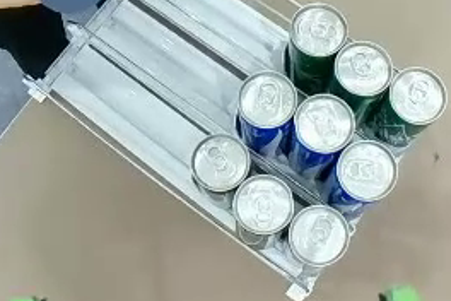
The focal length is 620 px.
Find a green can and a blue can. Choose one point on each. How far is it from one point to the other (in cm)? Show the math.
Green can: at (318, 31), depth: about 53.8 cm
Blue can: at (363, 177), depth: about 49.8 cm
Difference in the image plane: about 12.9 cm
Depth difference = 53.8 - 49.8 = 4.0 cm
Distance = sqrt(difference in the image plane^2 + depth difference^2) = sqrt(12.9^2 + 4.0^2) = 13.5 cm
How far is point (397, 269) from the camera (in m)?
0.612
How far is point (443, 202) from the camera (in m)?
0.626
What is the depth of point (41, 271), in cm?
63.6
